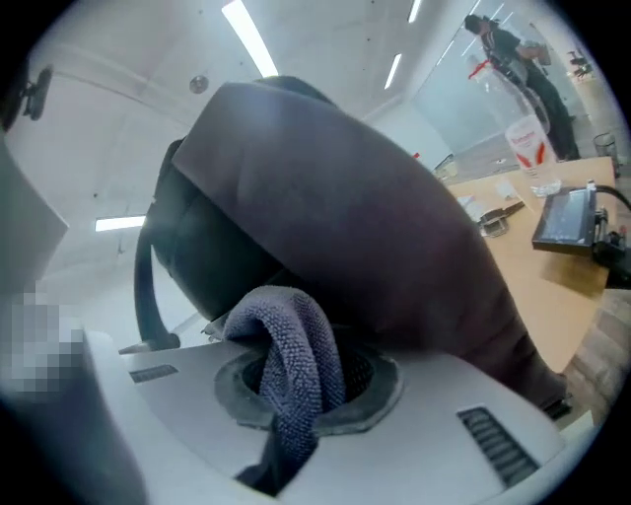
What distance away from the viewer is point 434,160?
3.65 metres

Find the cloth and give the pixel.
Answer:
(291, 365)

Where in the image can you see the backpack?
(375, 237)

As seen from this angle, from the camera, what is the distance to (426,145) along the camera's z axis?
140.23 inches

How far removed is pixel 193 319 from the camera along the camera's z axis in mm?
2603

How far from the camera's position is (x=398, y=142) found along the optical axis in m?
3.80

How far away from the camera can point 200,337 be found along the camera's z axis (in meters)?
2.48
